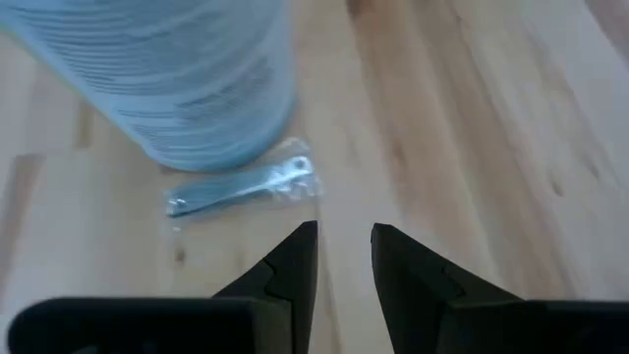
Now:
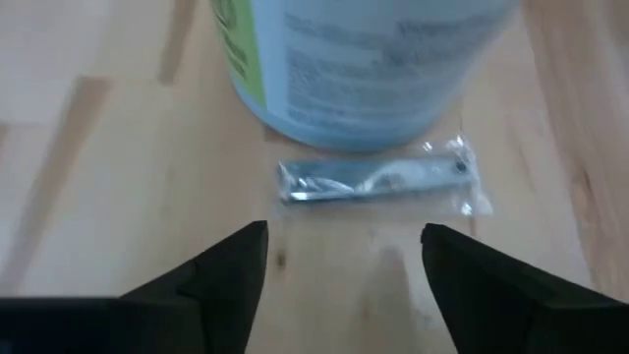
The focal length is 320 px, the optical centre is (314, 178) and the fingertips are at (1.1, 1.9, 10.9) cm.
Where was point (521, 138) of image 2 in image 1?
[348, 129]
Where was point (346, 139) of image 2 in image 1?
[218, 161]
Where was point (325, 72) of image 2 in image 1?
[160, 131]
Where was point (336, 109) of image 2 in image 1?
[191, 148]
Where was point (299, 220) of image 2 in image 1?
[188, 227]
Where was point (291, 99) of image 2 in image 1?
[155, 149]
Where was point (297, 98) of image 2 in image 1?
[157, 148]
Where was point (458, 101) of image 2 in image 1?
[297, 109]
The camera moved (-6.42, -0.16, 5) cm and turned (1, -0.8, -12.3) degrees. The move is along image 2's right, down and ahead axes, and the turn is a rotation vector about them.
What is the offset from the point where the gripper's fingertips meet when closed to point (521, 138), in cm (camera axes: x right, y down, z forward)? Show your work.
Same point in image 1: (348, 129)
Lens distortion: small
Without the rotation = (348, 129) rotated by (-1, 0.8, 12.3) degrees = (361, 143)
Shift in x = 361 - 521 = -160 px
Pixels from centre = 361 - 314 = 47 px
Depth = (focal length · move right - pixels from centre · move ahead) / shift = (320 · (-6.42) - 47 · 5) / (-160) = (-2054.4 - 235) / (-160) = -2289.4 / (-160) = 14.3 cm
Right of the camera = (x - centre x) · depth / focal length = (521 - 314) · 14.3 / 320 = 9.3 cm
Down from the camera = (y - centre y) · depth / focal length = (138 - 178) · 14.3 / 320 = -1.8 cm
From the fingertips = (right, down, depth) - fingertips = (9.3, -1.8, 14.3) - (1.1, 1.9, 10.9) = (8.2, -3.7, 3.4) cm
Is that point where the fingertips would close? no
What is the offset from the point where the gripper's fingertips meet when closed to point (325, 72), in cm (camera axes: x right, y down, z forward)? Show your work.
Same point in image 1: (160, 131)
Lens distortion: small
Without the rotation = (160, 131) rotated by (-1, 0.8, 12.3) degrees = (179, 106)
Shift in x = 179 - 325 = -146 px
Pixels from centre = 179 - 314 = -135 px
Depth = (focal length · move right - pixels from centre · move ahead) / shift = (320 · (-6.42) - (-135) · 5) / (-146) = (-2054.4 - (-675)) / (-146) = -1379.4 / (-146) = 9.4 cm
Right of the camera = (x - centre x) · depth / focal length = (325 - 314) · 9.4 / 320 = 0.3 cm
Down from the camera = (y - centre y) · depth / focal length = (72 - 178) · 9.4 / 320 = -3.1 cm
From the fingertips = (right, down, depth) - fingertips = (0.3, -3.1, 9.4) - (1.1, 1.9, 10.9) = (-0.8, -5.0, -1.5) cm
Is that point where the fingertips would close? no
